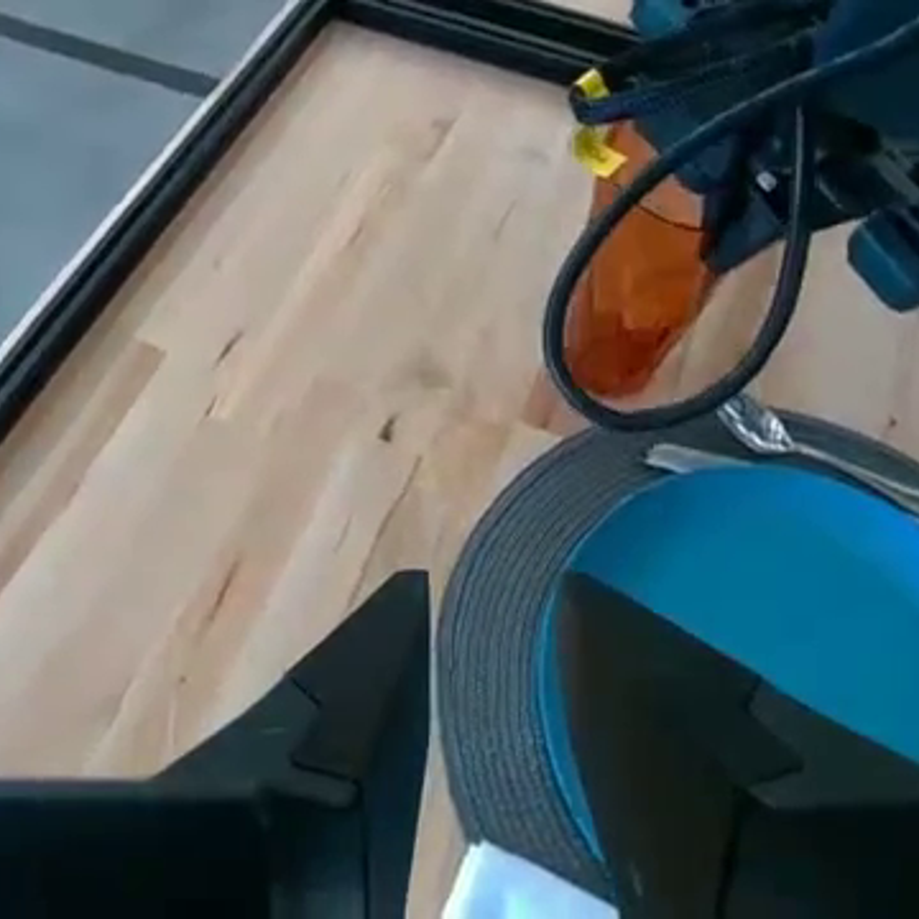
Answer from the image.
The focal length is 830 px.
Which side of the image centre is crowded by the orange tumbler, left or right?
(1) left
(2) right
-> (2)
Which way should a virtual pan shift the view, right or left, so that the orange tumbler drifts toward the edge?
(1) right
(2) left
-> (2)
